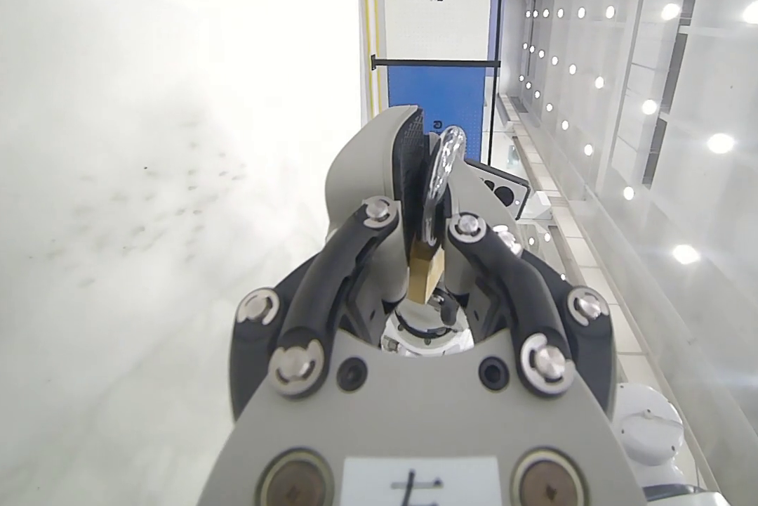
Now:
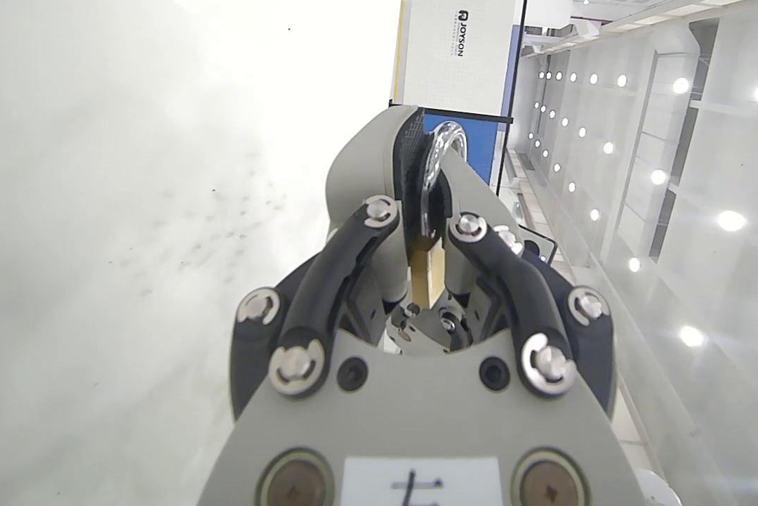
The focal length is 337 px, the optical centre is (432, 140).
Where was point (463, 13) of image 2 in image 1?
out of view
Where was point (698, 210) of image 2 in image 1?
[689, 135]
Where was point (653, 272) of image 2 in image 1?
[647, 198]
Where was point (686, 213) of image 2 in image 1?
[678, 140]
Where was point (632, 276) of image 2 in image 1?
[626, 204]
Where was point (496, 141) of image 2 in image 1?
[485, 87]
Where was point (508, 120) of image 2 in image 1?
[495, 64]
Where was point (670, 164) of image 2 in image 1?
[661, 93]
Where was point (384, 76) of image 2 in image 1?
[350, 29]
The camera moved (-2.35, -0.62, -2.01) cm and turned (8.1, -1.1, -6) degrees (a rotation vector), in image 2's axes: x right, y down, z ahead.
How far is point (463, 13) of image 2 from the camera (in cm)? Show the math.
Same point in image 1: out of view, so can't triangulate
Depth: about 277.6 cm
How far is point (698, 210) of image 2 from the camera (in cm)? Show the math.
Same point in image 1: (689, 135)
Lens distortion: too large to triangulate
Depth: about 692.5 cm
